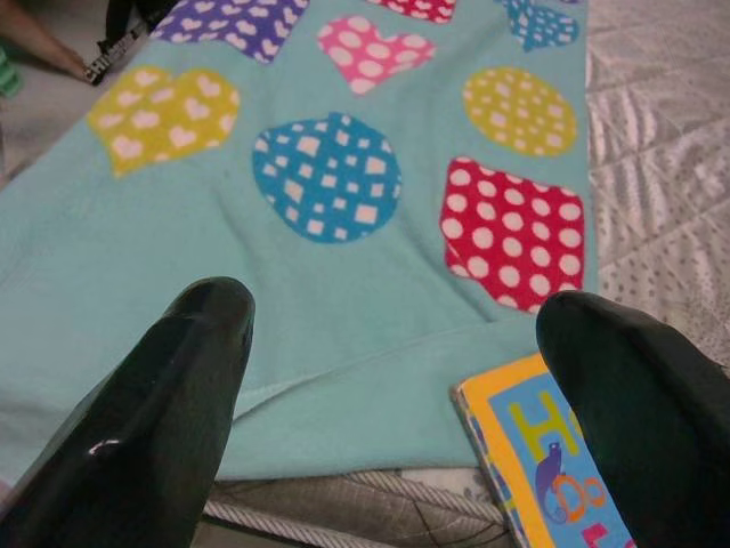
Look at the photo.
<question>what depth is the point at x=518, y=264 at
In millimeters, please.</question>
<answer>In this image, the depth of the point at x=518, y=264 is roughly 411 mm.</answer>
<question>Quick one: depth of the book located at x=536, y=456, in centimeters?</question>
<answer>The book located at x=536, y=456 sits 31.9 cm from the camera.</answer>
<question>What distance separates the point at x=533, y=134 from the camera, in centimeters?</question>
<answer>Looking through the camera, the point at x=533, y=134 is about 50.7 cm away.</answer>
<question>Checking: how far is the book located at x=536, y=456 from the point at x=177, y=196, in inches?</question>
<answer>The book located at x=536, y=456 and the point at x=177, y=196 are 12.9 in apart.</answer>
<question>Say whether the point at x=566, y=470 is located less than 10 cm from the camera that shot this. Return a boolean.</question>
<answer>false</answer>
